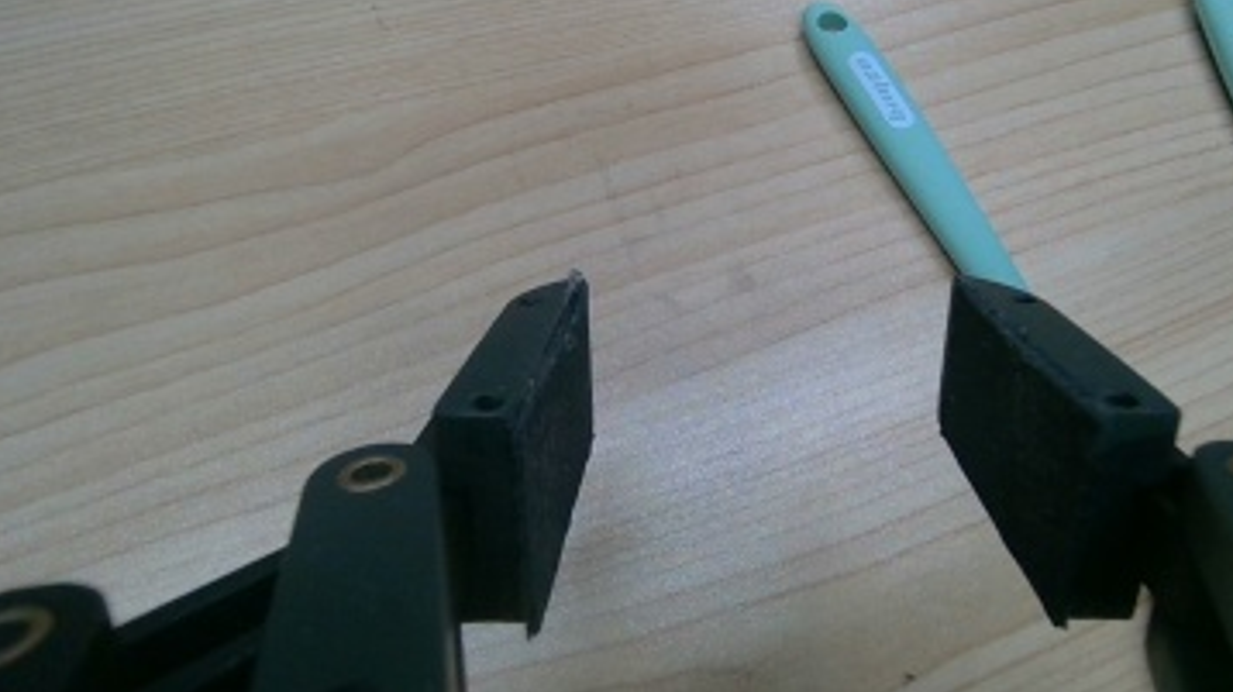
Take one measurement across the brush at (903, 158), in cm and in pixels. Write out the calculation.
Actual span ≈ 1.4 cm
Endpoints: (886, 170), (935, 137)
Apparent span = √((935 - 886)² + (170 - 137)²) = 59 px
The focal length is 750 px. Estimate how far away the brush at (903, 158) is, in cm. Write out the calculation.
Distance from the camera = focal length · actual span / apparent span = 750 · 1.4 / 59 = 17.8 cm
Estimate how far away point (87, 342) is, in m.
0.150
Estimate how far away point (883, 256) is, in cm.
16.7
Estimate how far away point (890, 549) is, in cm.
14.0
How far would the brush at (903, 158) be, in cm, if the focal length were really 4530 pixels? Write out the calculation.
Distance from the camera = focal length · actual span / apparent span = 4530 · 1.4 / 59 = 107.5 cm
